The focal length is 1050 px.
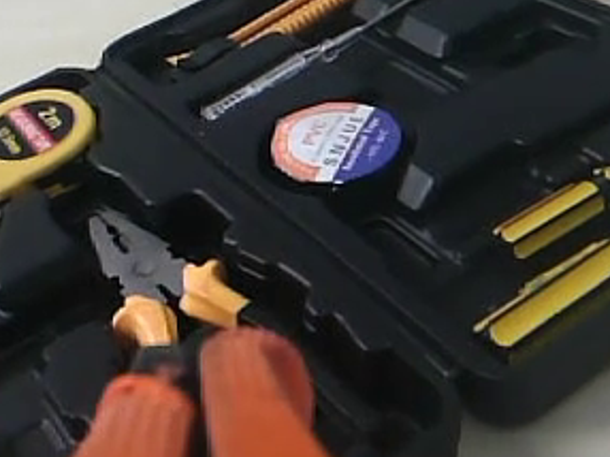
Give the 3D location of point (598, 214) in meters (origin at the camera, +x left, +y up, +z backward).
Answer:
(-0.101, 0.005, -0.378)

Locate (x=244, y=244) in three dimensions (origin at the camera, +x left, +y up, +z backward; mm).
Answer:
(21, -6, -364)

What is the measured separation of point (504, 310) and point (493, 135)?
78 mm

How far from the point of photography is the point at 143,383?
103 mm

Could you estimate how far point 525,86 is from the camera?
414 millimetres

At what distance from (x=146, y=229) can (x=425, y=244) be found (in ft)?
0.34

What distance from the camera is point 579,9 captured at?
45.9cm

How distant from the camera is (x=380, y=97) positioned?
43.2 cm

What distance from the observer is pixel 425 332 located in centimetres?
32.9

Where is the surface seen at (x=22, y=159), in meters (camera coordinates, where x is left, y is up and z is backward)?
(0.115, 0.028, -0.420)

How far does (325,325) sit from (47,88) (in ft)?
0.66

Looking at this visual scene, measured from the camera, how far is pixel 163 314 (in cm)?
35.9

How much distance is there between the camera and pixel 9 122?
1.447 ft

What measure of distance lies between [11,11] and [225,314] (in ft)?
1.10

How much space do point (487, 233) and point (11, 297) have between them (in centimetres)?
16.9

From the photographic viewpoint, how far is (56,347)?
35.3cm

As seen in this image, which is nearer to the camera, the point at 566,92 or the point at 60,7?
the point at 566,92

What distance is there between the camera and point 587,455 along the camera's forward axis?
0.33 metres

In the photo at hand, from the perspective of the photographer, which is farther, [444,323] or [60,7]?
[60,7]

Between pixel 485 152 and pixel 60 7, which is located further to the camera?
pixel 60 7

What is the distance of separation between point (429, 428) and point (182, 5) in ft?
1.14
